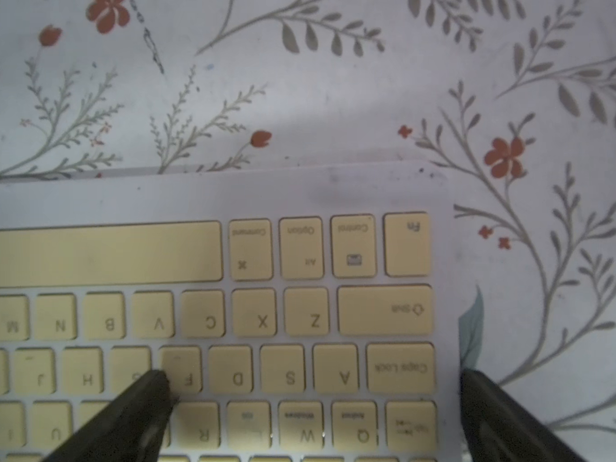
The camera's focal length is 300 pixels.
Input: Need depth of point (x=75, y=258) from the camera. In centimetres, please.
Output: Estimated at 9.7 centimetres.
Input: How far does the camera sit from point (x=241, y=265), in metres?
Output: About 0.092 metres from the camera.
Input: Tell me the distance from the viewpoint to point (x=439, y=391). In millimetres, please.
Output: 92 millimetres or so.
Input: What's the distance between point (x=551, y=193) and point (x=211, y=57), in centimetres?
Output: They're about 12.1 centimetres apart.
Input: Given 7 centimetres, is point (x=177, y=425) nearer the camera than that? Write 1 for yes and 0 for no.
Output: 0
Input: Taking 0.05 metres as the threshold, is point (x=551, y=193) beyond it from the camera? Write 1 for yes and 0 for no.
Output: 1
